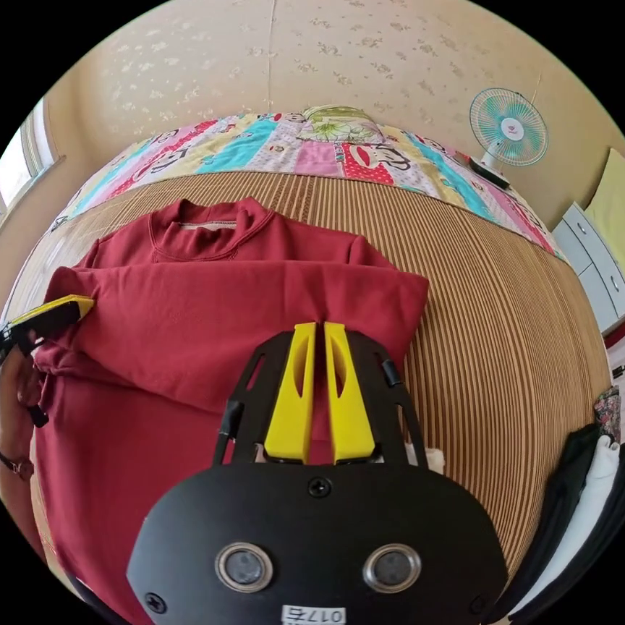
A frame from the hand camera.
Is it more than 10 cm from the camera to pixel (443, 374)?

yes

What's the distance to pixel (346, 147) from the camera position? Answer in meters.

approx. 0.560 m

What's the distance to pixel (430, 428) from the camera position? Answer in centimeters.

approx. 17.4 cm

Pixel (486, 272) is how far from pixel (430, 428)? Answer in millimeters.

approx. 321 mm

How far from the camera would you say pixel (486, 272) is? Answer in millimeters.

approx. 302 mm

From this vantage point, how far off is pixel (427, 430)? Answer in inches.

approx. 6.8 in

